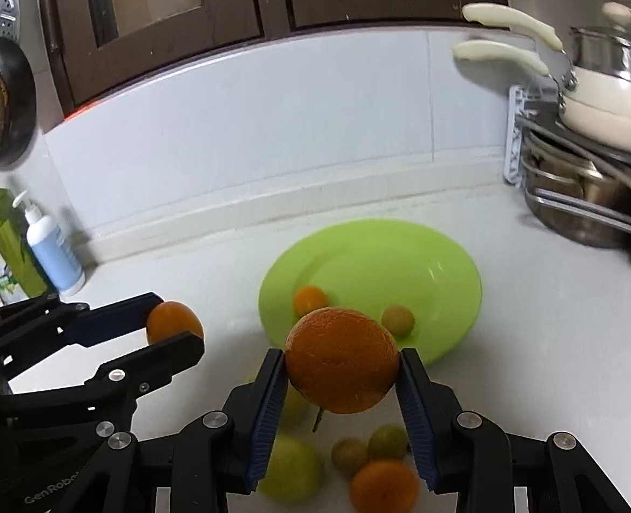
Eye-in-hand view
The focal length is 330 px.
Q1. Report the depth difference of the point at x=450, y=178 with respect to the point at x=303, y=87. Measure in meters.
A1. 0.075

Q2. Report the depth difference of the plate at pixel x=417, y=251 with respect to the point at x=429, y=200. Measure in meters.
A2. -0.106

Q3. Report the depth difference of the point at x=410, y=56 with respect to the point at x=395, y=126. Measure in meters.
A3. -0.061

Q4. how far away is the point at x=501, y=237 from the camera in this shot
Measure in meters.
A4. 0.375

